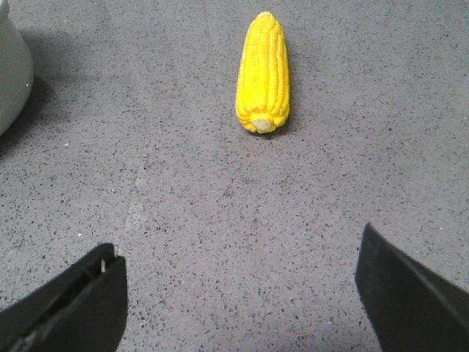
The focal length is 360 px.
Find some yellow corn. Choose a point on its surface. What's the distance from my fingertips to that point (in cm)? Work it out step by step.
Where the fingertips would meet: pixel (241, 266), depth: about 11.7 cm
Yellow corn: pixel (262, 94), depth: about 32.3 cm
Ahead = object depth - fingertip depth = 32.3 - 11.7 = 20.6 cm
Right of the fingertips: about 2.4 cm
Down from the fingertips: about -9.7 cm
Distance = sqrt(ahead^2 + right^2 + down^2) = sqrt(20.6^2 + 2.4^2 + (-9.7)^2) = 22.9 cm
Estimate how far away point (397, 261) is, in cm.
9.3
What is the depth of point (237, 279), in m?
0.269
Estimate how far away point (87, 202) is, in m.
0.320
